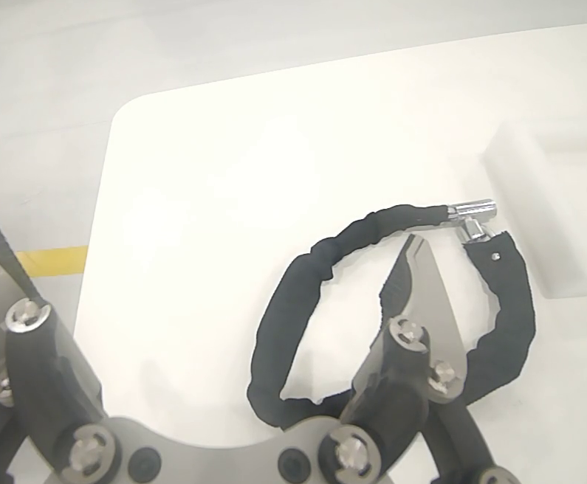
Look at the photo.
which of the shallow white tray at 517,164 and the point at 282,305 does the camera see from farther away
shallow white tray

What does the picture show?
A robot gripper reaches over a white table where a black fabric-covered chain lock with a silver metal end lies in a loop, near a white tray.

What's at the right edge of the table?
It's part of a white, shallow tray or box.

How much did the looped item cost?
I can't tell its price from the photo.

